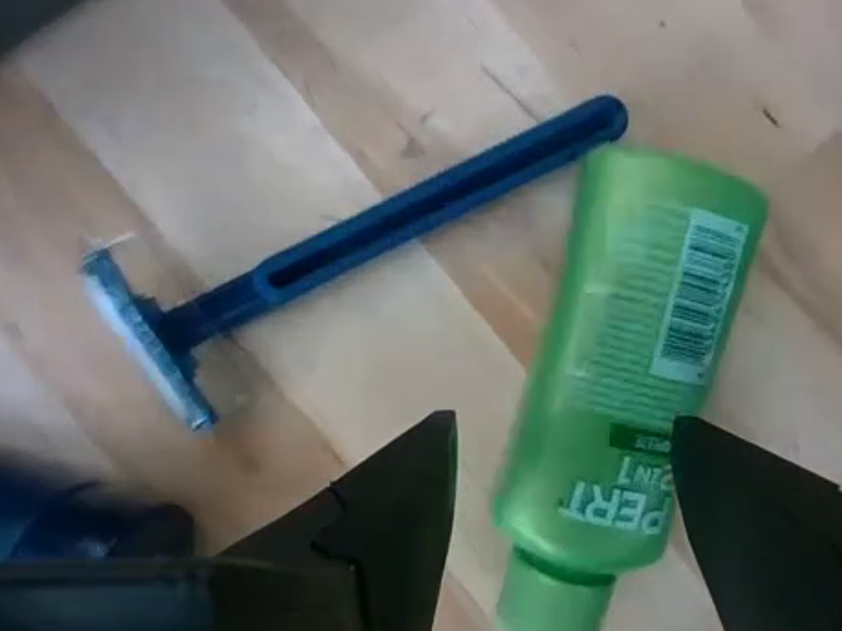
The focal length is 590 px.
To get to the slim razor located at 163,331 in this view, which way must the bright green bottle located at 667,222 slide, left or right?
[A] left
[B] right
[A] left
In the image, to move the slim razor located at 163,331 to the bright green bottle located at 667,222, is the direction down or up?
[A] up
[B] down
[A] up
